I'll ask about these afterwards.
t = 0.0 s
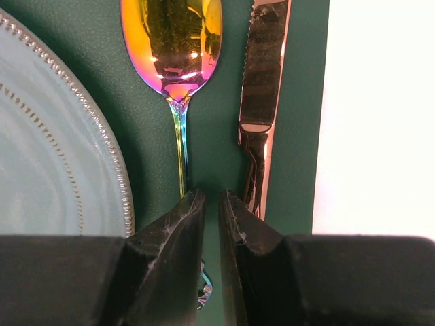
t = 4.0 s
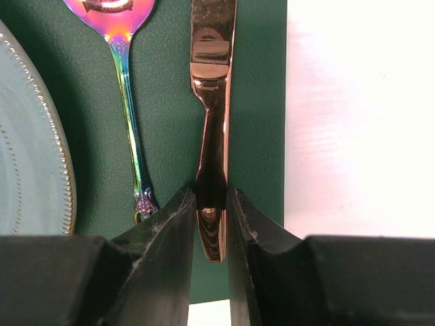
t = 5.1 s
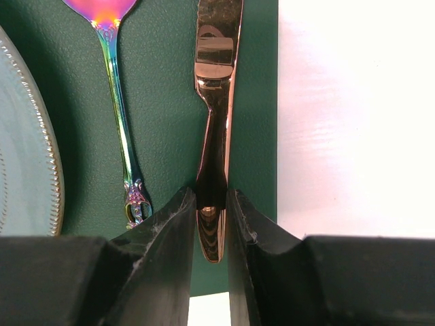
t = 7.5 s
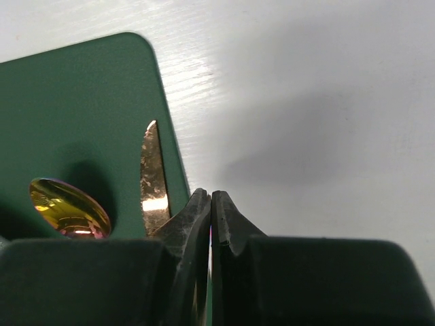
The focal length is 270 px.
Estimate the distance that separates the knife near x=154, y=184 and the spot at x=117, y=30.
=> The distance is about 3.8 inches.
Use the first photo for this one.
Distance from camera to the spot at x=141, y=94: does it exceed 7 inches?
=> no
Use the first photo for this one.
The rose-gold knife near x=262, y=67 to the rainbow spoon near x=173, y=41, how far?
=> Estimated: 1.8 inches.
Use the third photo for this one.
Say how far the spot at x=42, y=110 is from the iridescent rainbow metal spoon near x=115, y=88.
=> About 1.3 inches apart.
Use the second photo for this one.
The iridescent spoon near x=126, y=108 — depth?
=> The depth is 5.2 inches.
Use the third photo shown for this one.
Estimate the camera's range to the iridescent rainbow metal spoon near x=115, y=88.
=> Its depth is about 4.9 inches.
